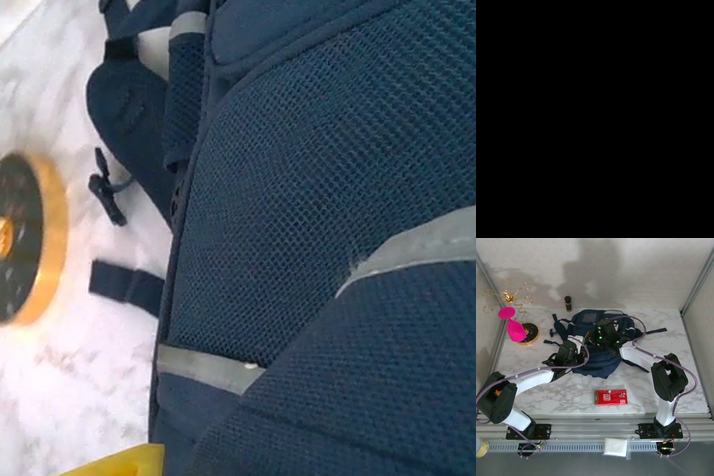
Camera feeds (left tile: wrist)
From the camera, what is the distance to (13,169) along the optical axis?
0.465 m

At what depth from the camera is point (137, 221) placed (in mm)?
366

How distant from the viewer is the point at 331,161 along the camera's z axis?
0.495ft

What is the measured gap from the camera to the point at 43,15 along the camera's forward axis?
0.497m

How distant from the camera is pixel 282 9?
0.636 ft

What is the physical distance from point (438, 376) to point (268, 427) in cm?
2.6

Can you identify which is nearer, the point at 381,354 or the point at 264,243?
the point at 381,354

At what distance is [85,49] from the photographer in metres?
0.437

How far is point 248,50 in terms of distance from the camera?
19.9 centimetres

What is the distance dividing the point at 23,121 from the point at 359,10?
427 mm

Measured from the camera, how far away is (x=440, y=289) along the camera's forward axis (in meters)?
0.091

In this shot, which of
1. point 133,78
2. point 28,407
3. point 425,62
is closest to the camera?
point 425,62

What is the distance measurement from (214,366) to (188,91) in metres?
0.155

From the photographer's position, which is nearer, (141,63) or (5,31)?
(141,63)

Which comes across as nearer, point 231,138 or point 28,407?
point 231,138

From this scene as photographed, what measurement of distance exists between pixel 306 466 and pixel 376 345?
0.023 m

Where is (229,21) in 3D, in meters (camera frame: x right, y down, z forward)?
(-0.004, -0.084, 0.216)

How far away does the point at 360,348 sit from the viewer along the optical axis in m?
0.090

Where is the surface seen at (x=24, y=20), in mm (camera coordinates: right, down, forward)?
(-210, -215, 526)

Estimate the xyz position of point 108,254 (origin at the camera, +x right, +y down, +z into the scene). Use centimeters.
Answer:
(-9.3, 1.2, 38.7)

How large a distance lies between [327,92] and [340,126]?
0.037 ft

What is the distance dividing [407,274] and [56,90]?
17.04 inches

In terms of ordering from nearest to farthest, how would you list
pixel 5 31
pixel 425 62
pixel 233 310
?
pixel 425 62, pixel 233 310, pixel 5 31
